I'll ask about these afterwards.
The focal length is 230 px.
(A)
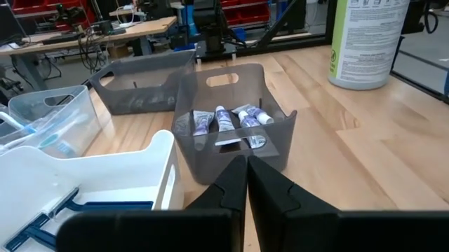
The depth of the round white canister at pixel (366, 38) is 380 mm.
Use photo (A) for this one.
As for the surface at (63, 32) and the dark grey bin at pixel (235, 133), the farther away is the surface at (63, 32).
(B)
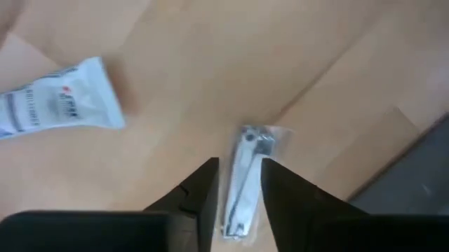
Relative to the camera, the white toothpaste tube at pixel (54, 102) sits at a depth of 109 mm.
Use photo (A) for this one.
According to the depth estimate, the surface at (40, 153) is 263 mm from the camera.
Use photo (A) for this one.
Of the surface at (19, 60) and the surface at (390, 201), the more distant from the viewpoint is the surface at (19, 60).
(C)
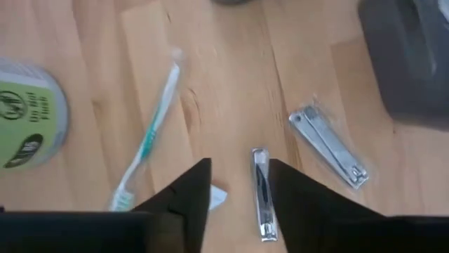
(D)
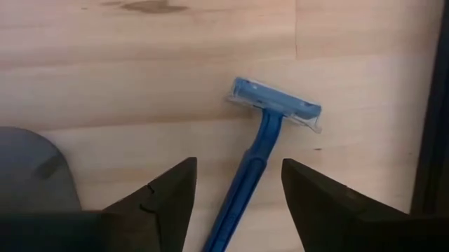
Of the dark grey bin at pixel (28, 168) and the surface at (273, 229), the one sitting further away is the surface at (273, 229).
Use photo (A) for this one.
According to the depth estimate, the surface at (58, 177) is 279 mm from the camera.
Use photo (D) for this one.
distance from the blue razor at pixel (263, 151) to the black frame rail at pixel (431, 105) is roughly 90 mm
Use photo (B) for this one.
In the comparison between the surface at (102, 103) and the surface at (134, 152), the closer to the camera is the surface at (102, 103).
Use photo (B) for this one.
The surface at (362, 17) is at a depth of 115 mm.
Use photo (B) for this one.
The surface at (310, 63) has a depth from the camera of 123 mm.
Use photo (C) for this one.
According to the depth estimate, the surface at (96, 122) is 237 mm from the camera.
